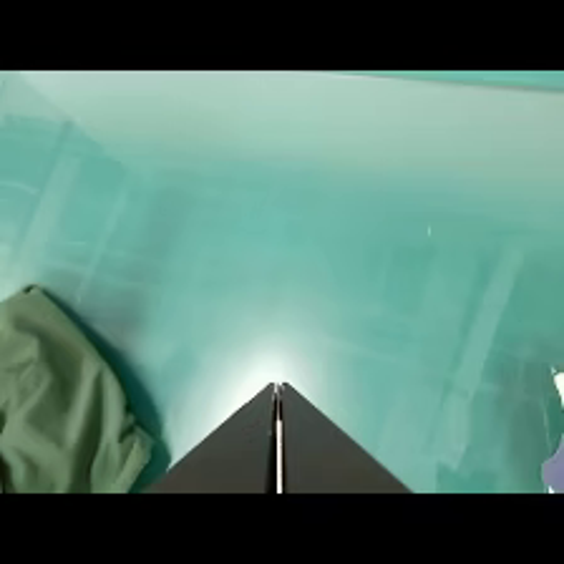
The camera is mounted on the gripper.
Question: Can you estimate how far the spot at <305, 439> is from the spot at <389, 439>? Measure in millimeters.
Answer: 391 mm.

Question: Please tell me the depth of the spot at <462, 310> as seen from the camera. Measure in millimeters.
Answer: 492 mm.

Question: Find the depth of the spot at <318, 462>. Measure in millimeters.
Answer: 114 mm.

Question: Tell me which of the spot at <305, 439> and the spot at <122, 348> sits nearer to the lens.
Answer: The spot at <305, 439>.

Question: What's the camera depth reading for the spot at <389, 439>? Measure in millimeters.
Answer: 492 mm.

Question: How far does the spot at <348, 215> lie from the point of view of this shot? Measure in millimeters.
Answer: 549 mm.

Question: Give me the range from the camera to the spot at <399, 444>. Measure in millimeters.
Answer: 489 mm.

